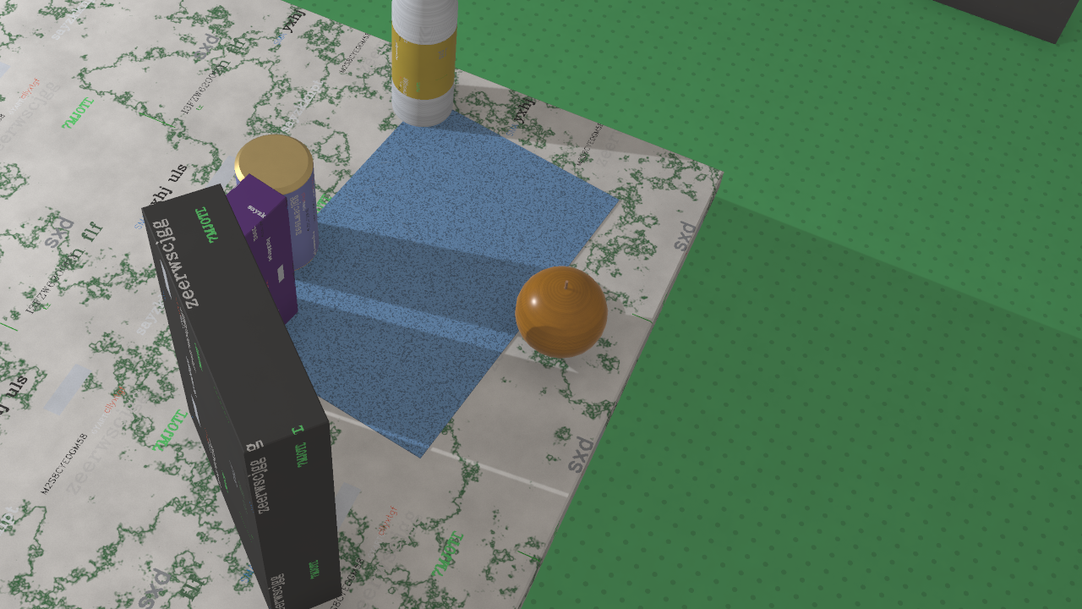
How far away does pixel (414, 13) sit from the point where this was shot?
1. 0.62 meters 2. 1.31 meters
Answer: 2.
What distance separates the box @ (248, 397) from the camera?
1. 1.50 meters 2. 0.93 meters
Answer: 2.
Judging by depth only, is pixel (310, 525) nearer to the viewer than pixel (450, 79)?
1. No 2. Yes
Answer: 2.
Please verify whether the lens is less than 2 meters from pixel (145, 438).
1. No 2. Yes
Answer: 2.
What's the range from the camera to pixel (272, 416)?
1. 0.92 meters 2. 2.01 meters 3. 0.42 meters 4. 4.40 meters
Answer: 1.
How far away does pixel (418, 126) sit from the point where this was shot?
1. 1.43 meters 2. 2.95 meters
Answer: 1.
